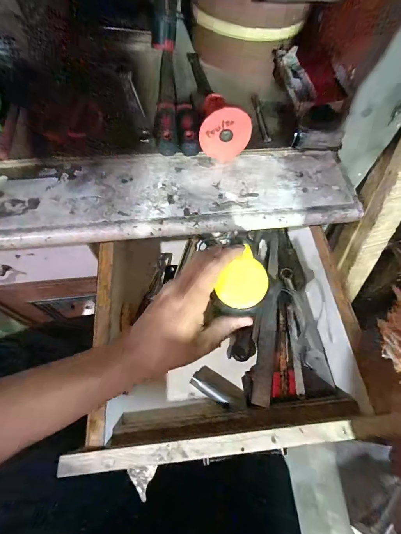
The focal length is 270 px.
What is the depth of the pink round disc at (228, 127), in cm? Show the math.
Opposite edges: (220, 94), (220, 161)
Real span: about 9.9 cm
Span in the image = 161 - 94 = 67 px
Depth = focal length * real span / span in the image = 270 * 9.9 / 67 = 39.9 cm
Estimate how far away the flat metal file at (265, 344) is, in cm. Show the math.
Opposite edges: (274, 283), (261, 407)
Real span: about 19.0 cm
Span in the image = sqrt((274 - 261)^2 + (407 - 283)^2) = 125 px
Depth = focal length * real span / span in the image = 270 * 19.0 / 125 = 41.0 cm
